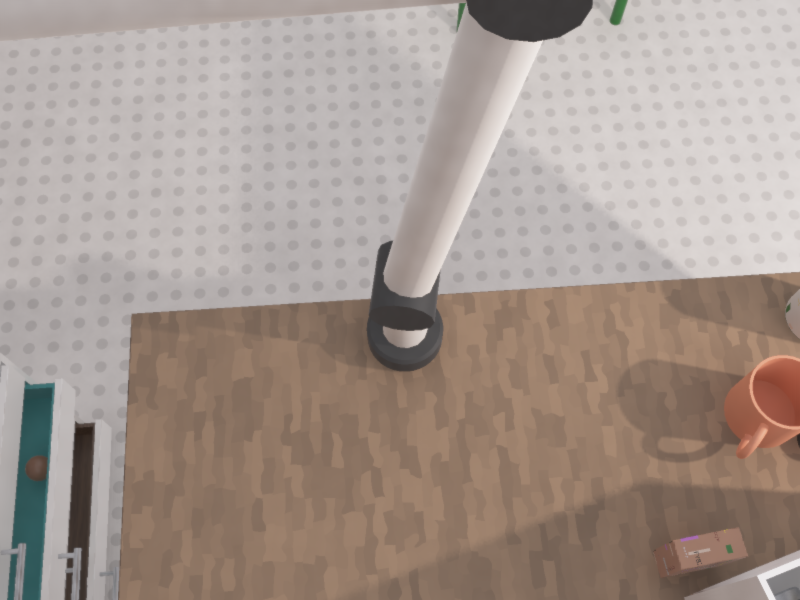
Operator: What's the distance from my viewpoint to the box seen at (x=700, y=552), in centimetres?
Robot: 93.3 cm
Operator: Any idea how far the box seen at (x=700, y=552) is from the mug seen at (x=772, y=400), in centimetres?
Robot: 23.8 cm
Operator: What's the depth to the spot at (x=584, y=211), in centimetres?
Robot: 206.2 cm
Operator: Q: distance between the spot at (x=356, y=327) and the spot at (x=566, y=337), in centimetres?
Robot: 25.4 cm
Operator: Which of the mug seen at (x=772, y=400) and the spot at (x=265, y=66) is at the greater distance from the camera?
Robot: the spot at (x=265, y=66)
